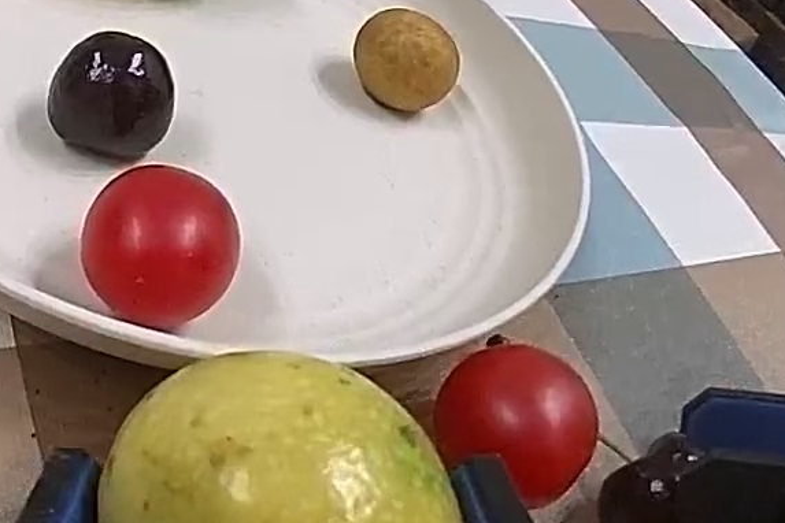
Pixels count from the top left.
1. From the middle of the image, which direction, left or right, should a sideways sweep go so that it reaches the border having never met the red tomato at pixel (156, 226)?
right
2. To centre the red tomato at pixel (156, 226) in the shot, which way should the camera pan, left or right?
left
3. If someone denied that the red tomato at pixel (156, 226) is nearer the camera than the large yellow-green fruit at pixel (278, 516), would they be right or wrong?
right
4. Because of the dark cherry at pixel (110, 96), which side of the frame is the safe lane, left or right?
right
5. Which side of the large yellow-green fruit at pixel (278, 516) is the inner side, facing the dark cherry at pixel (110, 96), in the image, left or right?
left
6. If the gripper always grabs whichever remaining object is closest to the camera, would it grab the dark cherry at pixel (110, 96) later than the large yellow-green fruit at pixel (278, 516)?
yes
